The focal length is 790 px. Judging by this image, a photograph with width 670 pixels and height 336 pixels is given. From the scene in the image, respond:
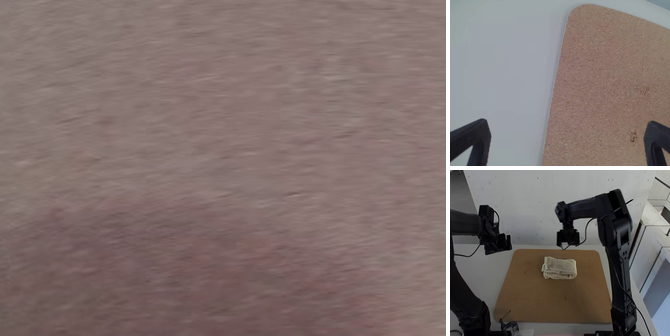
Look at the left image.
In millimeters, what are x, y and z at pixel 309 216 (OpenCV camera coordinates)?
(24, 13, 219)

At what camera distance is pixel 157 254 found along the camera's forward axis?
219 mm

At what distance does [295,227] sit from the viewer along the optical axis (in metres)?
0.22

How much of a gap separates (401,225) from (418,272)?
0.01 m

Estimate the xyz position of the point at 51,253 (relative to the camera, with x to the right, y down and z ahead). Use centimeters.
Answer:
(-5.0, 2.4, 22.3)

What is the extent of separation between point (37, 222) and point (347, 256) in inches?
3.60

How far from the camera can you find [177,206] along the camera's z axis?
8.70 inches

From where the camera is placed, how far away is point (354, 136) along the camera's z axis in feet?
0.72

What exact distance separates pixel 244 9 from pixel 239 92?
0.094ft

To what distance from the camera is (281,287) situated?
217 millimetres

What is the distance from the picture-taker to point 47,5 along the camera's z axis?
24.3cm

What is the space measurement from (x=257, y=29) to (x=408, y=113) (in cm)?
5.2

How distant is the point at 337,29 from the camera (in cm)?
23.1

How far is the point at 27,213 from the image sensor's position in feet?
0.75

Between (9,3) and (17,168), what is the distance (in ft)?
0.19

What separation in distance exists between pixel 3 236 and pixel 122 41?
0.07 m

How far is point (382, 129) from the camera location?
0.22 meters

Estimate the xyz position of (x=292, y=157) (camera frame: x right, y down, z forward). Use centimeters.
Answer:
(2.0, -0.3, 22.1)
